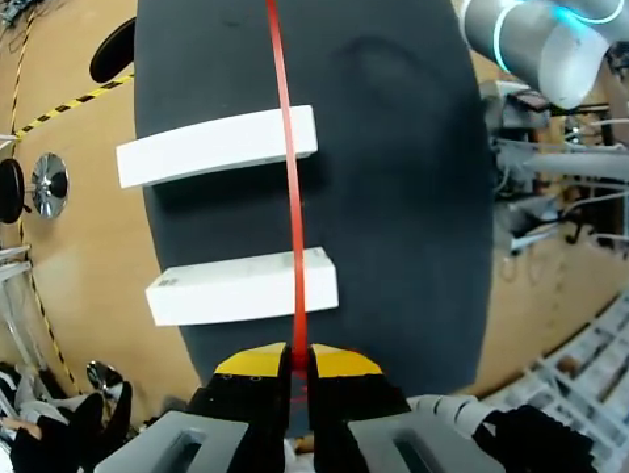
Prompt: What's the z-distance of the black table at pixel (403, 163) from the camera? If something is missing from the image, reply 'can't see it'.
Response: Approx. 476 mm.

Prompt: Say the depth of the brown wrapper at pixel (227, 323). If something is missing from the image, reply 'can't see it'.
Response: can't see it

